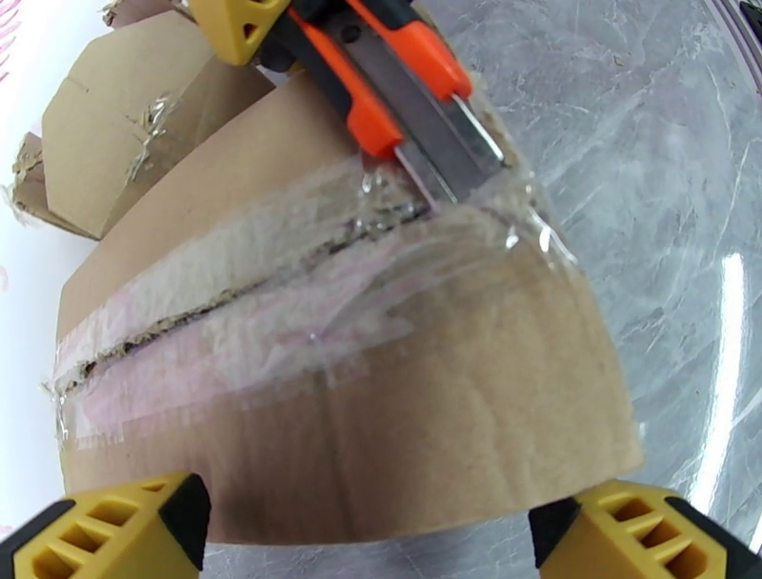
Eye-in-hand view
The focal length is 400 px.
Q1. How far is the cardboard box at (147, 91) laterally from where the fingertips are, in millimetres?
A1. left by 117 mm

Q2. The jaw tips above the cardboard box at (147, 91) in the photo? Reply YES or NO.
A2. NO

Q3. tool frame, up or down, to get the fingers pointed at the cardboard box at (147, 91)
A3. up

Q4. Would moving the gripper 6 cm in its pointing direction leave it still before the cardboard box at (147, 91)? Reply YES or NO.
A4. YES

